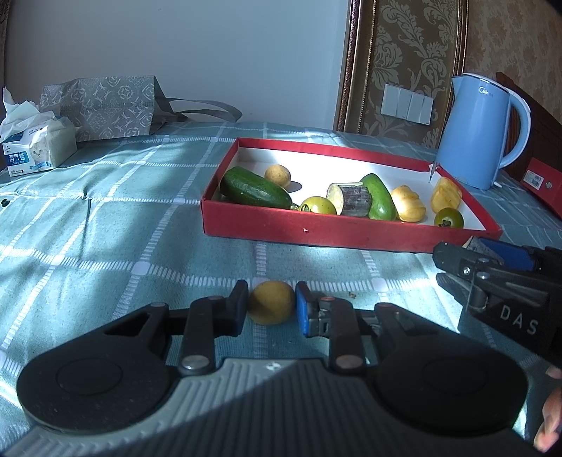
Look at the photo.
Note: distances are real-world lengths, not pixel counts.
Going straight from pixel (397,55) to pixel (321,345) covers 73.7 cm.
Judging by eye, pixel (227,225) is 20.8 cm from the camera.
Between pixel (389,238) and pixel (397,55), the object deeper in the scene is pixel (397,55).
